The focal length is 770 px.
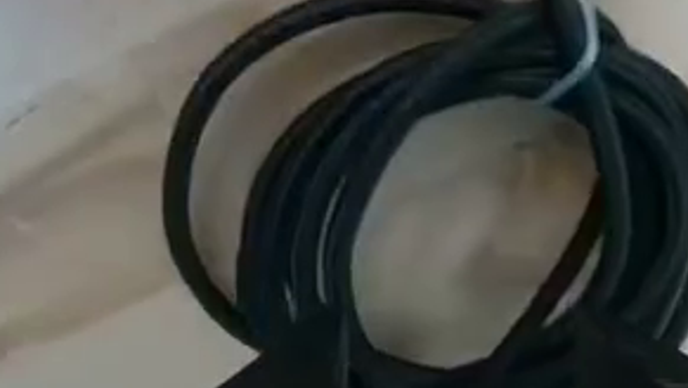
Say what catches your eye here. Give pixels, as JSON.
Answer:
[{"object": "black coiled cable", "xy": [445, 216]}]

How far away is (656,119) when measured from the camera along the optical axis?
12.4 cm

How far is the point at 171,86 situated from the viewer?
12.8 centimetres

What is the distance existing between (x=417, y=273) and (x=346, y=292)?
0.019m

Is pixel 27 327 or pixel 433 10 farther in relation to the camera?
pixel 27 327

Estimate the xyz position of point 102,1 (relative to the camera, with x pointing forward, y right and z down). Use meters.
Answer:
(0.120, -0.036, -0.029)

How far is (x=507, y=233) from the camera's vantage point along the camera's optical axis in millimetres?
145

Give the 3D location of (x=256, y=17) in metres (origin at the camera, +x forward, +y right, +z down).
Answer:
(0.123, -0.014, -0.028)

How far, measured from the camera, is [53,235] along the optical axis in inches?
5.57

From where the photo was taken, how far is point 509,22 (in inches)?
4.59

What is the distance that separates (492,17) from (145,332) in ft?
0.301

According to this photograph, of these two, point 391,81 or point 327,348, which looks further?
point 391,81

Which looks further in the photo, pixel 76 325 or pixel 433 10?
pixel 76 325

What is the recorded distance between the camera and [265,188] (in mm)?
131

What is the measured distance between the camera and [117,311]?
0.500ft

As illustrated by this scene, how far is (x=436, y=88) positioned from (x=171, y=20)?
0.043 metres

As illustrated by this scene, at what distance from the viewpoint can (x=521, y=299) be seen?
0.152 meters
